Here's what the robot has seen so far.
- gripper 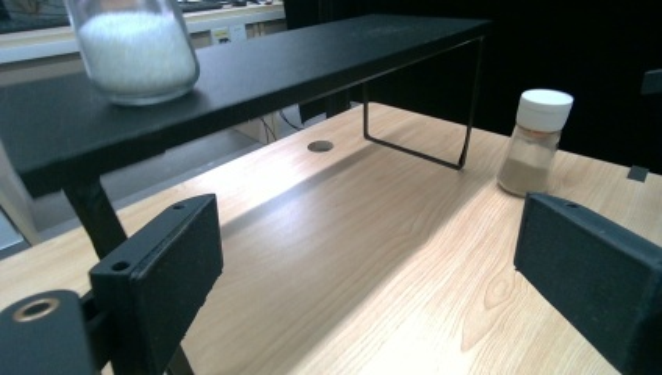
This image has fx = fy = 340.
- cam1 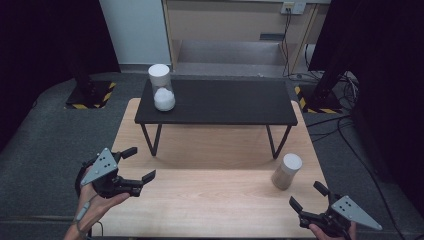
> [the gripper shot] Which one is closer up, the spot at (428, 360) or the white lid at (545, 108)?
the spot at (428, 360)
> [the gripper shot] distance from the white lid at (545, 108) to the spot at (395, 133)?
approx. 34.1 cm
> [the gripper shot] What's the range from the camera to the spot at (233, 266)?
approx. 44.3 cm
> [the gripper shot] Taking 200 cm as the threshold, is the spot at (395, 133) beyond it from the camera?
no
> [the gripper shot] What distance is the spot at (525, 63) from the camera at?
approx. 96.6 cm
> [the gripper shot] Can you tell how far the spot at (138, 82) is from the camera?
approx. 22.3 cm
